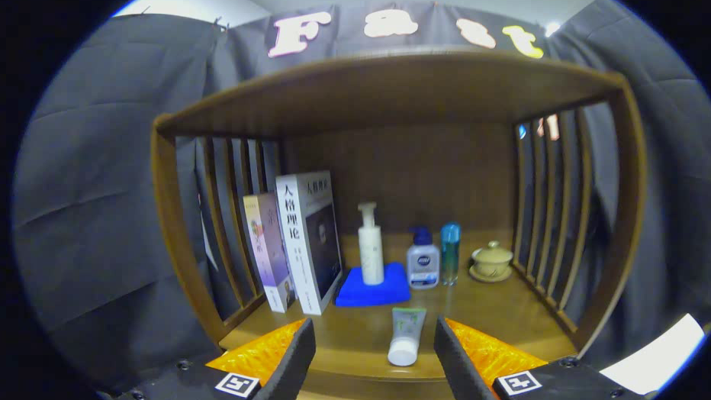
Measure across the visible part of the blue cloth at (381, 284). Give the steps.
Physical size ≈ 12.9 cm
Edges: (339, 290), (406, 281)
Size in pixels = √((406 − 339)² + (290 − 281)²) = 68 px
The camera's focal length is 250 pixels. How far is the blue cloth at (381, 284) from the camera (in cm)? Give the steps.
Depth = focal length × physical size ÷ size in pixels = 250 × 12.9 ÷ 68 = 47.4 cm
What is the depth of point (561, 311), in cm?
29.3
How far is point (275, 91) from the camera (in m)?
0.217
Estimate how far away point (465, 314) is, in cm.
36.7
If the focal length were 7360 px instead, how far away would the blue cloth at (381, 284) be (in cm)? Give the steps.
Depth = focal length × physical size ÷ size in pixels = 7360 × 12.9 ÷ 68 = 1396.2 cm
